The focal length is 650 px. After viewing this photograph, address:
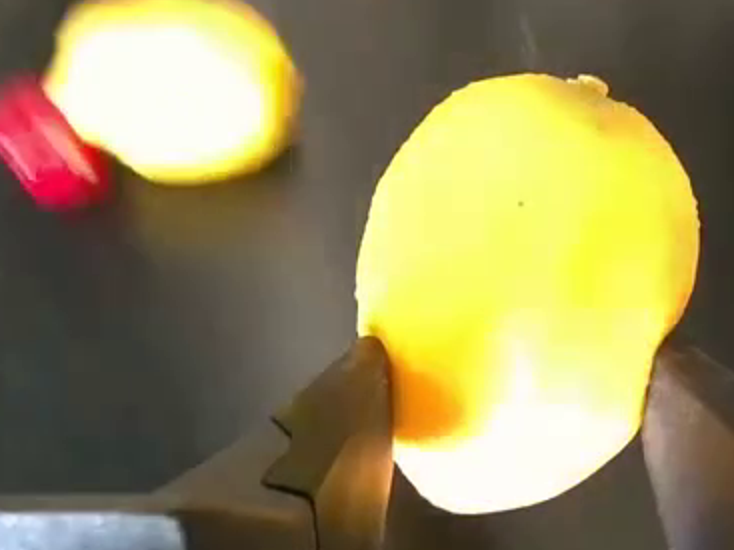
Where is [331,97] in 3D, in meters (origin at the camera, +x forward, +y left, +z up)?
(0.253, 0.013, 0.069)

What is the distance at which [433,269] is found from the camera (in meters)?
0.092

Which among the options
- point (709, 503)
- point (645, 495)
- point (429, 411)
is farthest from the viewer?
point (645, 495)

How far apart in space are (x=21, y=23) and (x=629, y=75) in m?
0.244

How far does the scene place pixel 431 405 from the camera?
0.095 m

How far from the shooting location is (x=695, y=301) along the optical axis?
0.215 meters

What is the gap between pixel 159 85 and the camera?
0.202 m

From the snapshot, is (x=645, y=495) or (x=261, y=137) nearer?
(x=645, y=495)

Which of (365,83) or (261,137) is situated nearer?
(261,137)

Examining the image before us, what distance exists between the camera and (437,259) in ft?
0.300

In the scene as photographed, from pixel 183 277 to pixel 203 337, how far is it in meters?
0.022

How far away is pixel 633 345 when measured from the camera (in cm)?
8.8

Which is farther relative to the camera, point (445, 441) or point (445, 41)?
point (445, 41)

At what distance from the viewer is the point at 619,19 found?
10.78 inches

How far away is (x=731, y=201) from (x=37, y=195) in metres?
0.247

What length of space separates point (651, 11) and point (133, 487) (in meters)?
0.277

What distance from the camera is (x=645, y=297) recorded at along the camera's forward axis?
0.288ft

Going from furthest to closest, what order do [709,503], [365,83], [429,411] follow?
[365,83] → [429,411] → [709,503]

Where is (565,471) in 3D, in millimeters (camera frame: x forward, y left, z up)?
(97, -31, -30)

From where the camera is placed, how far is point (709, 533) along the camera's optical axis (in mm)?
73

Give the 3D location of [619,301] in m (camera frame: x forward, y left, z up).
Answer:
(0.086, -0.035, -0.004)
